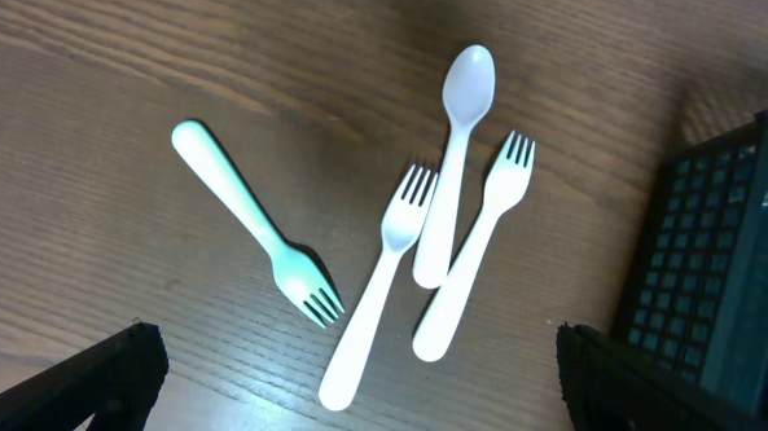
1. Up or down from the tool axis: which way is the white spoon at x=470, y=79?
The gripper should go up.
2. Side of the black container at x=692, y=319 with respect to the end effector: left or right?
Should be right.
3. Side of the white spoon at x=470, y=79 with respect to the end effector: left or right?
Should be right.
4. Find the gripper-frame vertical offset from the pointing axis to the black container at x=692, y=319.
It's 7.6cm down.
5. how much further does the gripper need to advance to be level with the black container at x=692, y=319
I'd say 9.3cm.
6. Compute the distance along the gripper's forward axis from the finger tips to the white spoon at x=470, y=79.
20.7cm or so.
